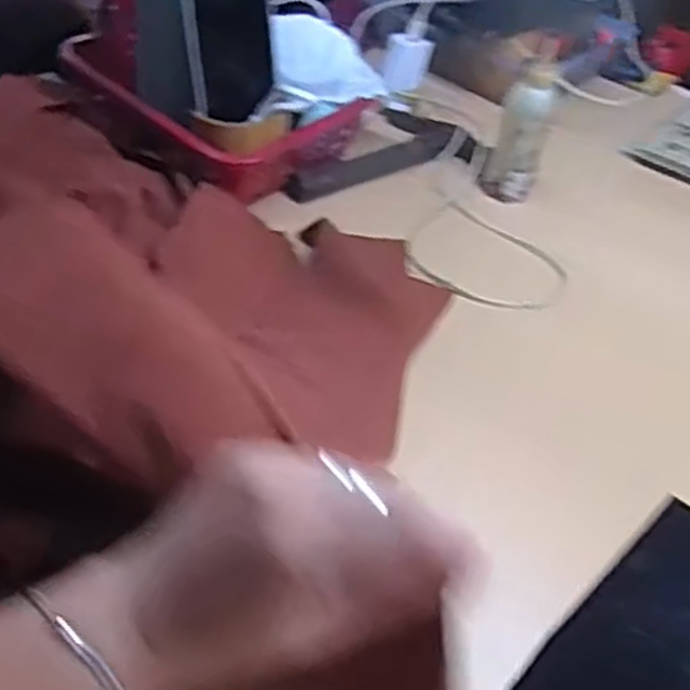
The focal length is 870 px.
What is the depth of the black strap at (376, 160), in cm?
80.2
